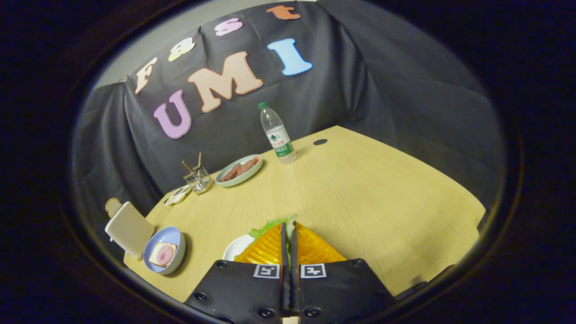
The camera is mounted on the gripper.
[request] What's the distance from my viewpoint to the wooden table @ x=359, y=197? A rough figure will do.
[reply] 25 cm
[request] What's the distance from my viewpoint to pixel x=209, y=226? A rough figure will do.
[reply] 32 cm
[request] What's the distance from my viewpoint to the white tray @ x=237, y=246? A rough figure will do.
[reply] 21 cm
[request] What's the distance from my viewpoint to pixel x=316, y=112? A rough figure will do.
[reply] 70 cm
